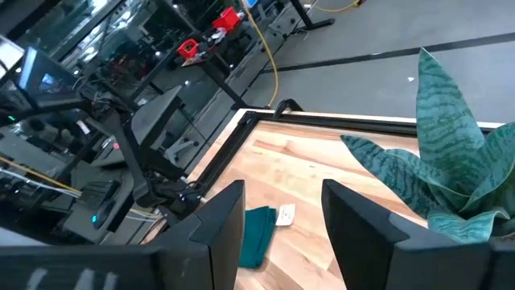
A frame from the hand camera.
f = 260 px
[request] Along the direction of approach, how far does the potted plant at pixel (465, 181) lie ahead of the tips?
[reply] 4.8 inches
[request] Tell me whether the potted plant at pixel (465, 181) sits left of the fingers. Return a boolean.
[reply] False
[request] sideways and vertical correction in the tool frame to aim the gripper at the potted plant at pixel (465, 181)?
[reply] Right: 7.1 inches, then down: 2.5 inches
